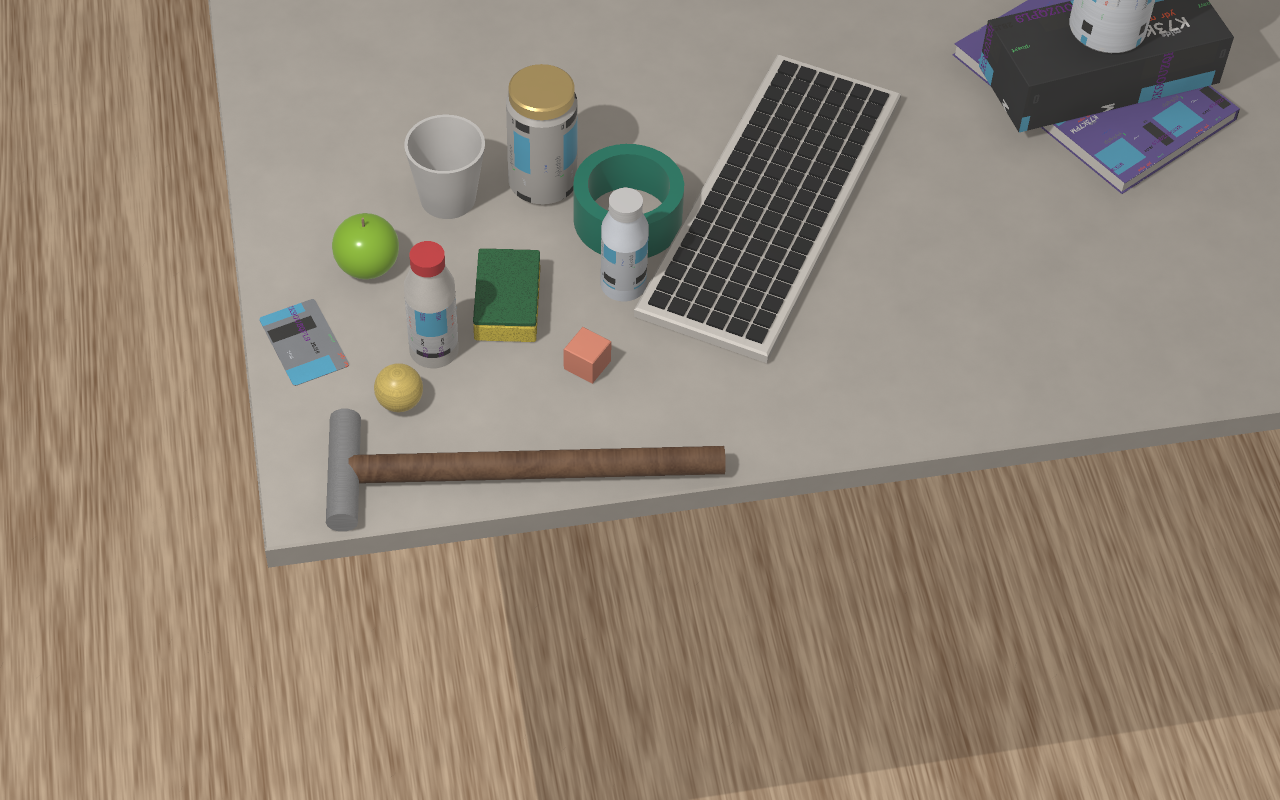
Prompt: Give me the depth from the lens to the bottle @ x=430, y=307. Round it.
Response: 2.0 m

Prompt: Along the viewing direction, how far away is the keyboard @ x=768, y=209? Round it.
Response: 2.2 m

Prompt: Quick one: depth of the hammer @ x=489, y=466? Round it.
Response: 2.0 m

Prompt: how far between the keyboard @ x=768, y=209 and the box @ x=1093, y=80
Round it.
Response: 0.3 m

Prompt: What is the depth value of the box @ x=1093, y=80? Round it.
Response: 2.2 m

